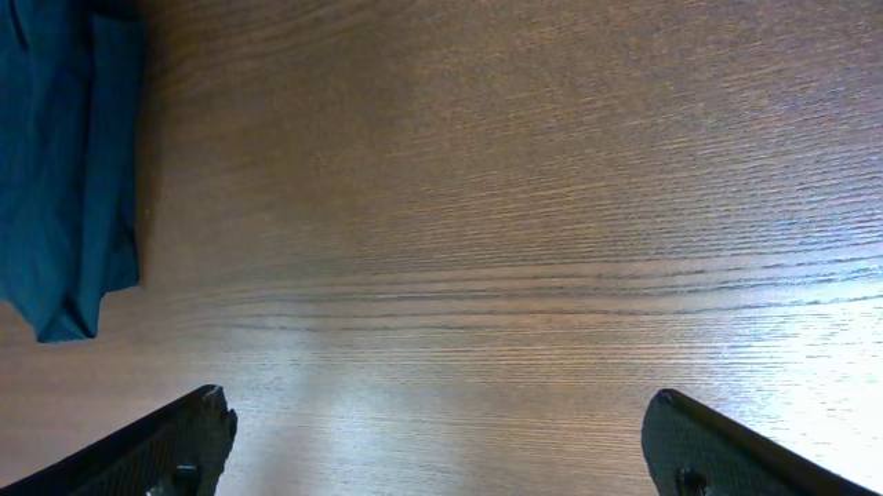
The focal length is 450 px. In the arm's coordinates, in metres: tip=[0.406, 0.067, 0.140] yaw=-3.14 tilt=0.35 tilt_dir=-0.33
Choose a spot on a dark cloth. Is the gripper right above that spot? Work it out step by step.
Dark cloth: pixel (72, 42)
Spot straight below the gripper: (535, 229)
Gap right in the picture ≈ -0.264 m
Gap up in the picture ≈ 0.094 m
Picture right, in the arm's axes = (cos(yaw), sin(yaw)) = (cos(-3.14), sin(-3.14)) = (-1.000, -0.002)
Picture up, in the arm's axes = (-sin(yaw), cos(yaw)) = (0.002, -1.000)
Move = gap right · picture right + gap up · picture up = -0.264 · (-1.000, -0.002) + 0.094 · (0.002, -1.000) = (0.264, -0.093) m
New position = tip + move = (0.406, 0.067) + (0.264, -0.093) = (0.670, -0.026) m
Length of the move = √(0.264² + (-0.093)²) = 0.280 m
Lined up (within 0.02 m)? 0.280 ≥ 0.02, so no
